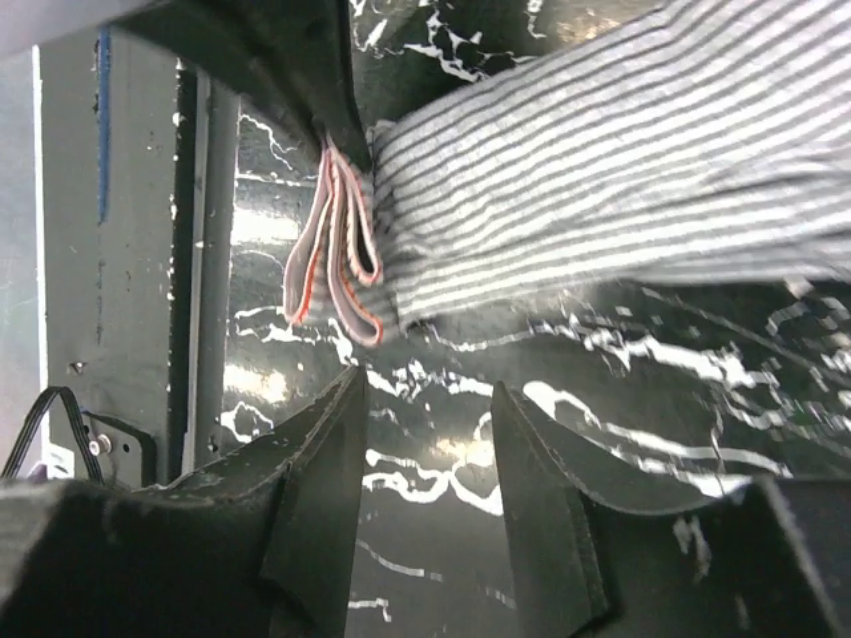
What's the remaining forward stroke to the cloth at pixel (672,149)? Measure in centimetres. 6.7 centimetres
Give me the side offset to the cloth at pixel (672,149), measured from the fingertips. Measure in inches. Right by 3.1 inches
